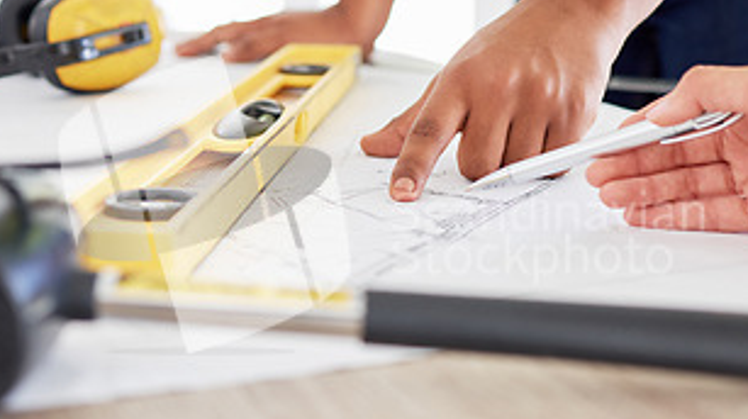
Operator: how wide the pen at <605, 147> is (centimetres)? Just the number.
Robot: 1.0
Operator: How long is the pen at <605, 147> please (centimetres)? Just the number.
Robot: 14.7
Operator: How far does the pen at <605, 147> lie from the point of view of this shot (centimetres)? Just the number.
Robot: 82.3
